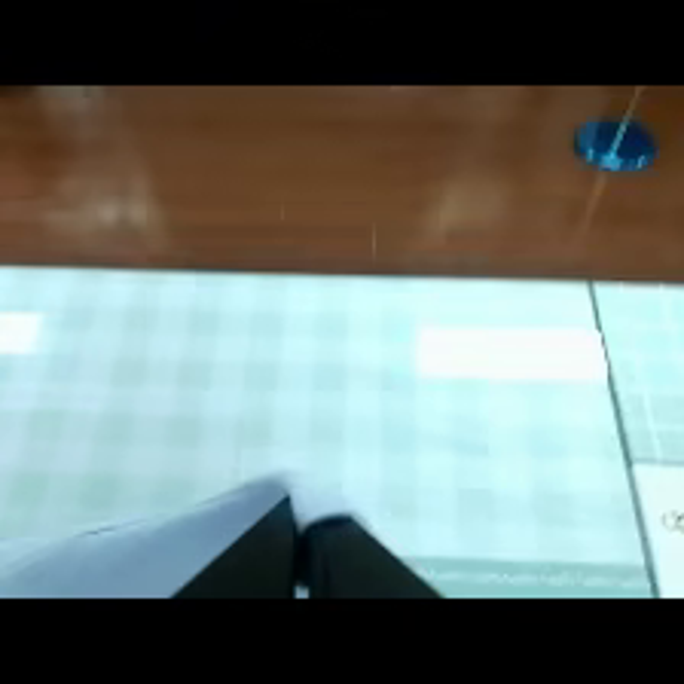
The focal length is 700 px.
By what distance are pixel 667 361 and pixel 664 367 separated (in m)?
0.011

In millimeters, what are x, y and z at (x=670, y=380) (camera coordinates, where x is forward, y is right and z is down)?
(802, 426, -1)

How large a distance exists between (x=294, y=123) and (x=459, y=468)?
1.981 ft

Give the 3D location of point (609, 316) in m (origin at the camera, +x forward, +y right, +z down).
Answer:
(0.852, 0.380, -0.080)

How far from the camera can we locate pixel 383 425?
0.771 metres

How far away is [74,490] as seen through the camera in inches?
28.94

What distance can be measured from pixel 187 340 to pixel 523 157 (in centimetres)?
56.1

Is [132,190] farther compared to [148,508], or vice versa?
[132,190]

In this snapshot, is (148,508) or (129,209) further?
(129,209)

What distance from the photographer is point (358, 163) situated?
1.007m

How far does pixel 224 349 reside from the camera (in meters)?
0.830

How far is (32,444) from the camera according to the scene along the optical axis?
0.765 meters

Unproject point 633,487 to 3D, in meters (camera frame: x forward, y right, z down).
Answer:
(0.733, 0.352, 0.110)

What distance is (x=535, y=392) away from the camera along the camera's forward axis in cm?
79.4

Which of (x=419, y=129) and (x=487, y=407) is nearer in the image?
(x=487, y=407)

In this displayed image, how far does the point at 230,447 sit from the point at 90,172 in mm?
496

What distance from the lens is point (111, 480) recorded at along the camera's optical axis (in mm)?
741

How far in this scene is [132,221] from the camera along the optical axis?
0.947 m

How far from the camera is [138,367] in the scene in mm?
817

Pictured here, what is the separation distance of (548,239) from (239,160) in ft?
1.455

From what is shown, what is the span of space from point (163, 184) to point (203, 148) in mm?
94
